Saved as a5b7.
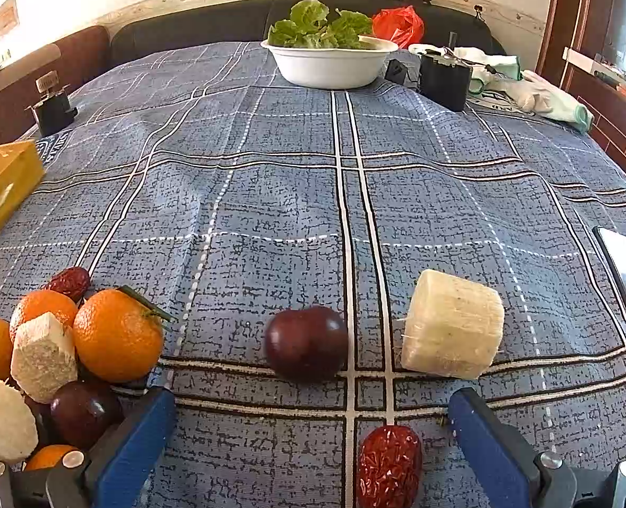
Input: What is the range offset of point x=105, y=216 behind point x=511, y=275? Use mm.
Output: That's about 41 millimetres.
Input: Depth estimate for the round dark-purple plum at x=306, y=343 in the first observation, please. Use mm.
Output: That's 102 millimetres.
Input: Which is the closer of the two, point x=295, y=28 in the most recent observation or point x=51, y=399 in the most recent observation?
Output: The closer one is point x=51, y=399 in the most recent observation.
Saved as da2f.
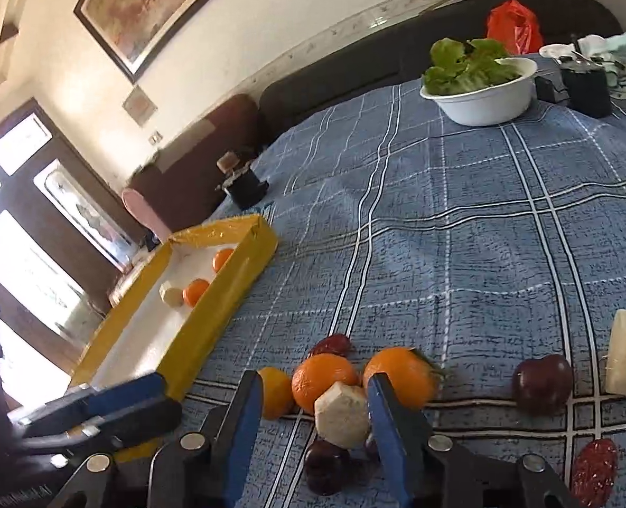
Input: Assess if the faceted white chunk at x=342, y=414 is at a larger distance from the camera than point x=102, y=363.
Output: no
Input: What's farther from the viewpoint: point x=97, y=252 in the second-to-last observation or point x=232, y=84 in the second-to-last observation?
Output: It's point x=232, y=84 in the second-to-last observation.
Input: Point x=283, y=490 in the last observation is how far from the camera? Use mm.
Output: That's 147 millimetres.
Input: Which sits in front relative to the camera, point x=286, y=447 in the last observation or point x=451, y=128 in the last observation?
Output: Point x=286, y=447 in the last observation is closest.
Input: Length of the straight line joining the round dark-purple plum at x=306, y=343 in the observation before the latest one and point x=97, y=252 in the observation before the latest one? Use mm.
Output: My estimate is 140 millimetres.
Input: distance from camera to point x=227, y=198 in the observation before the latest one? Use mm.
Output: The depth is 185 millimetres.
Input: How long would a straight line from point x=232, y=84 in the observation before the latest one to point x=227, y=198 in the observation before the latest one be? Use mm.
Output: About 241 millimetres apart.
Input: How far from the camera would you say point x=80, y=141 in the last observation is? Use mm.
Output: Point x=80, y=141 in the last observation sits about 2598 millimetres away.
